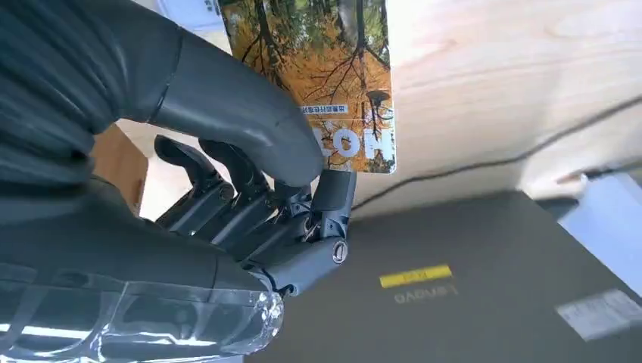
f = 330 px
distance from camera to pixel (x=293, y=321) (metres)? ~0.323 metres
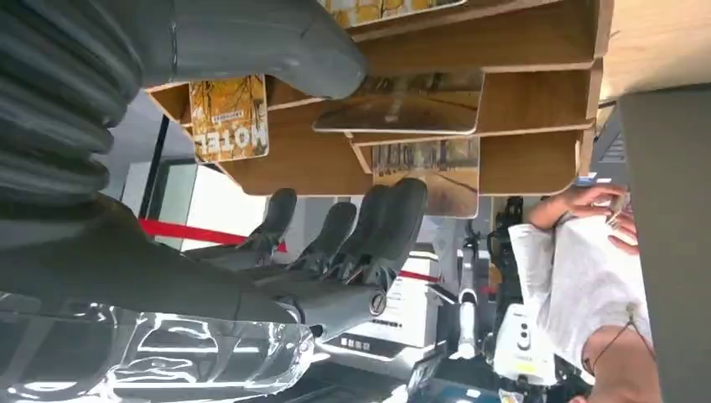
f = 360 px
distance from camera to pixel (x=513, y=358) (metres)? ~1.773 metres
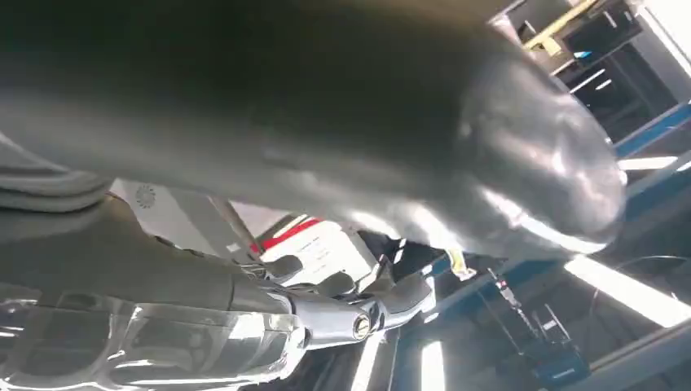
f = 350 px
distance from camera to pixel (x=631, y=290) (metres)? ~2.594 metres
